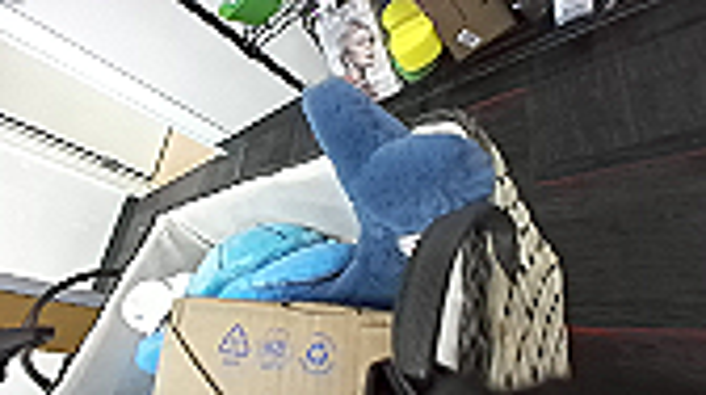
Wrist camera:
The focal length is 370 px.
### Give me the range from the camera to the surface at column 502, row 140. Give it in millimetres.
987

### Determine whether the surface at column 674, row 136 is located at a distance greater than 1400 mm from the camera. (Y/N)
N

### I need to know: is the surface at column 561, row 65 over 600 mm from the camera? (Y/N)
Y

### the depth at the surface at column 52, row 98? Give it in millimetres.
2493

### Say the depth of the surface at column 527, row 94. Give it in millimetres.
989

